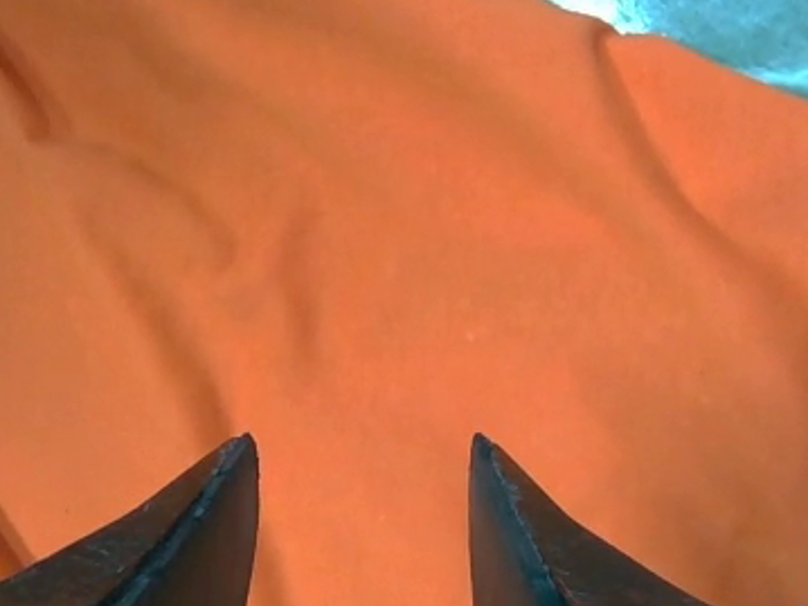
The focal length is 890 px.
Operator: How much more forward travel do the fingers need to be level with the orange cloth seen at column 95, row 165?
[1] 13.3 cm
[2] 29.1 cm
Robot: 1
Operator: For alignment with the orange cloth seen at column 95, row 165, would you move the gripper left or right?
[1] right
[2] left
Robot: 2
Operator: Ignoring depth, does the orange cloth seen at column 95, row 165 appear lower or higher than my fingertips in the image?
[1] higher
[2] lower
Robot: 1
